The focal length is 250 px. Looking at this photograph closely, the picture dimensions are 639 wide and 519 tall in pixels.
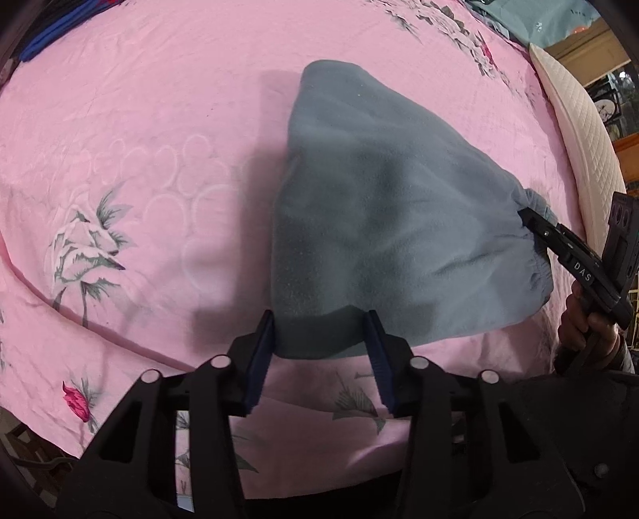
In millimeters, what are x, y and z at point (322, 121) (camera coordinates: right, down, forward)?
(2, -80, 133)

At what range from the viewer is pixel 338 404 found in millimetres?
124

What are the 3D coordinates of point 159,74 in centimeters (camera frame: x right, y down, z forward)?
(-12.5, -14.2, 12.2)

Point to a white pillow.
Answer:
[578,132]

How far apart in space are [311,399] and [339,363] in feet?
0.087

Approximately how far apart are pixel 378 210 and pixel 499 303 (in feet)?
0.411

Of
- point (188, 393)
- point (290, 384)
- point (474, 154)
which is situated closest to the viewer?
point (188, 393)

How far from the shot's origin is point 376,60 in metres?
0.174

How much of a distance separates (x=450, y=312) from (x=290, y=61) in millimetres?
218

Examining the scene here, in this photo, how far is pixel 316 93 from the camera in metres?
0.129

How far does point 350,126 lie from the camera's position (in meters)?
0.133

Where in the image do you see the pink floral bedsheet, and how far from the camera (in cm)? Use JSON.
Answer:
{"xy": [159, 119], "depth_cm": 12.2}

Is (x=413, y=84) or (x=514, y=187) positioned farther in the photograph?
(x=413, y=84)

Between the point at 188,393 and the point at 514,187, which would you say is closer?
the point at 188,393

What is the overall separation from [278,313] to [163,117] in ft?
0.489

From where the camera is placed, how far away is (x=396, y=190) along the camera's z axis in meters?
0.131

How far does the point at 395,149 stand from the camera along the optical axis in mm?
133

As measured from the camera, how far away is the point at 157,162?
4.75 inches

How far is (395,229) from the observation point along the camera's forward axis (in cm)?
12.9
